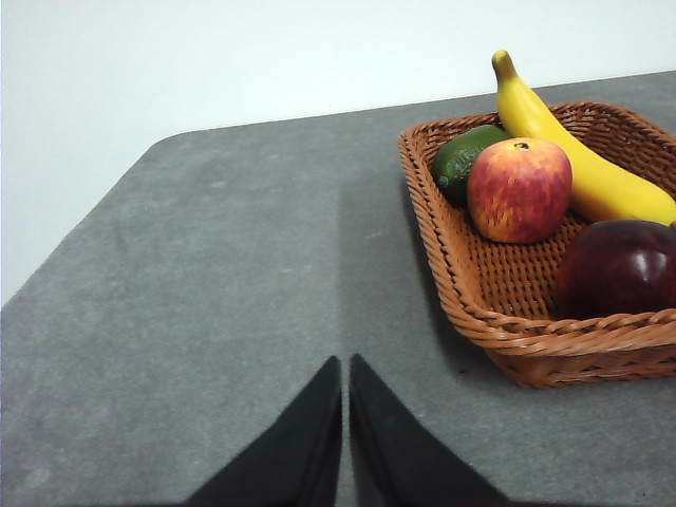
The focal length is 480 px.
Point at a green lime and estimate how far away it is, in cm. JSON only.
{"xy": [464, 160], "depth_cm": 37.2}
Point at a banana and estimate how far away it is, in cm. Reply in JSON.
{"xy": [586, 169], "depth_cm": 34.4}
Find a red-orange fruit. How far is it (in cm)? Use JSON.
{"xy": [520, 189], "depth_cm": 31.0}
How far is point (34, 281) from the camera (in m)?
0.400
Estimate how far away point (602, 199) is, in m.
0.327
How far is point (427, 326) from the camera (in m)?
0.299
